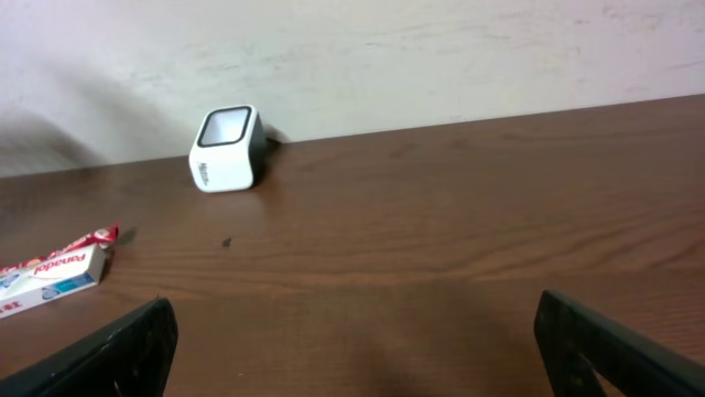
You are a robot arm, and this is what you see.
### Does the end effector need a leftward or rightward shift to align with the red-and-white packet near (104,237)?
Should be left.

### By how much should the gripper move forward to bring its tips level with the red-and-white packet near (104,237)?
Roughly 0.290 metres.

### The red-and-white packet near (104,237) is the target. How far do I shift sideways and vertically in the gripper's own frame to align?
Go 0.294 metres to the left and 0.148 metres down.

